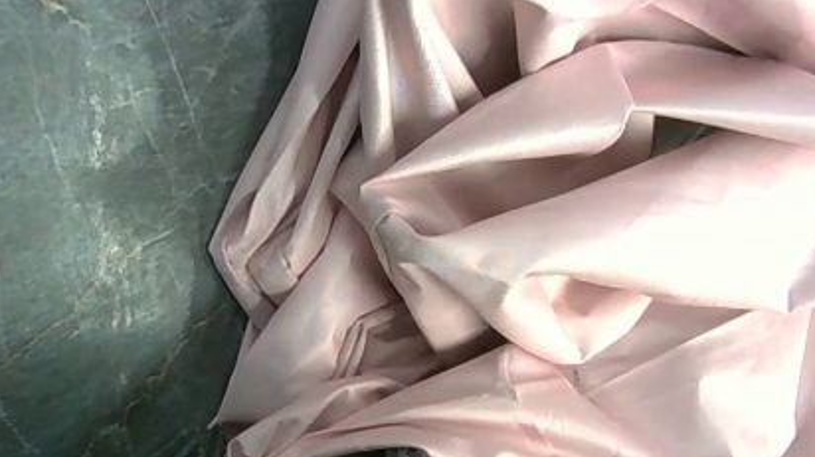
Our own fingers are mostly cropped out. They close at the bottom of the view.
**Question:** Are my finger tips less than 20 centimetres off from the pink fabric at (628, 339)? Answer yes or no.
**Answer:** yes

